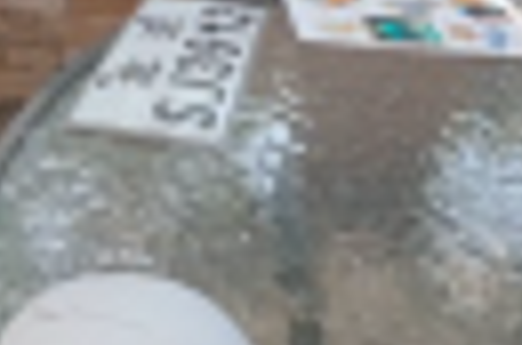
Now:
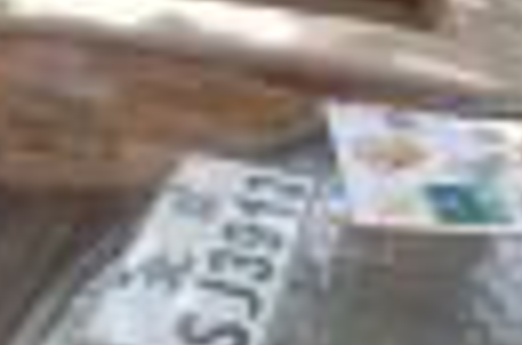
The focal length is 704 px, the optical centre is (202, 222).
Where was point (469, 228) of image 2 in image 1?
[404, 46]
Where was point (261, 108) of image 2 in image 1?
hidden
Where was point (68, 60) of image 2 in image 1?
out of view
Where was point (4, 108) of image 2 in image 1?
out of view
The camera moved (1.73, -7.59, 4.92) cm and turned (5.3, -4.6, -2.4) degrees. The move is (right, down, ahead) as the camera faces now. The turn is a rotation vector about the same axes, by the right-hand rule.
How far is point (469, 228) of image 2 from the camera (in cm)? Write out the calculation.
Same point in image 1: (404, 46)
Lens distortion: too large to triangulate
Depth ≈ 41.2 cm
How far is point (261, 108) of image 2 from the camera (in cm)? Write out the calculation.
Same point in image 1: hidden, so can't triangulate
Depth ≈ 141.9 cm
